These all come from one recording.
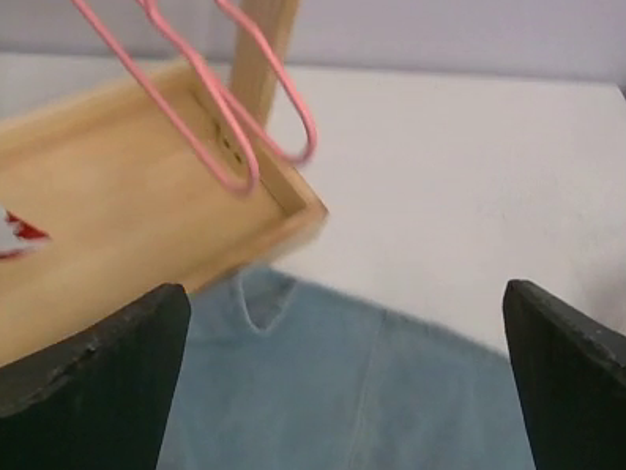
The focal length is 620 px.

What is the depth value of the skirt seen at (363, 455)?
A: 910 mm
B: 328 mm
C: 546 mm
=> C
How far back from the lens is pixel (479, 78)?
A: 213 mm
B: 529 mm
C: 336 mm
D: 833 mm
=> D
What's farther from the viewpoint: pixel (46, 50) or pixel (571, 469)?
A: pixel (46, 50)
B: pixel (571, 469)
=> A
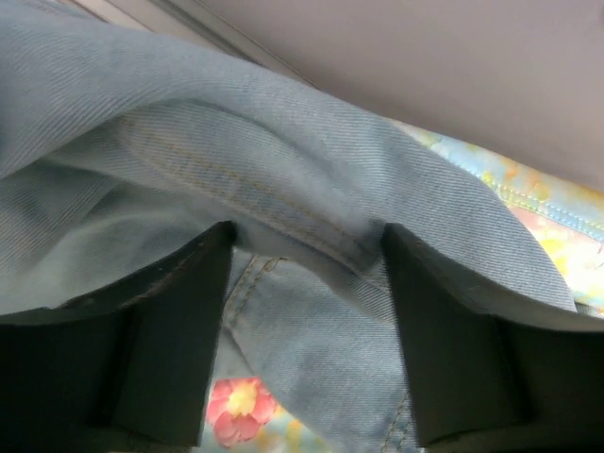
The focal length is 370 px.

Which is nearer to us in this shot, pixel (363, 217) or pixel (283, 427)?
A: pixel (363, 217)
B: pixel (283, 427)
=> A
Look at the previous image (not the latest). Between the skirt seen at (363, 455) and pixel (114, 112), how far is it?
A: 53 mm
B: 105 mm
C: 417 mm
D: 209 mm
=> C
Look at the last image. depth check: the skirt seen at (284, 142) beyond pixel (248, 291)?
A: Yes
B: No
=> B
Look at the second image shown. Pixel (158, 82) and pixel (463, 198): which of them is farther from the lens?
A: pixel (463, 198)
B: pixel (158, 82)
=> A
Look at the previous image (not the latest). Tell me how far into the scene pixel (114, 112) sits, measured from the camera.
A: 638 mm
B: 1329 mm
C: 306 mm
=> A
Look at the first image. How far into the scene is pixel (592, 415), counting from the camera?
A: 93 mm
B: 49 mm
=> A
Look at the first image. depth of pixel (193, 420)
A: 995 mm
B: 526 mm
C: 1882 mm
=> B
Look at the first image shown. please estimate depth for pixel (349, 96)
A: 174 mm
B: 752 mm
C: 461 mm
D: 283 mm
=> B
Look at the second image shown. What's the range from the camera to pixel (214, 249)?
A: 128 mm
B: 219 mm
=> A
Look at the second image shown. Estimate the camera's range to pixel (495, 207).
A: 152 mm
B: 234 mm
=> A
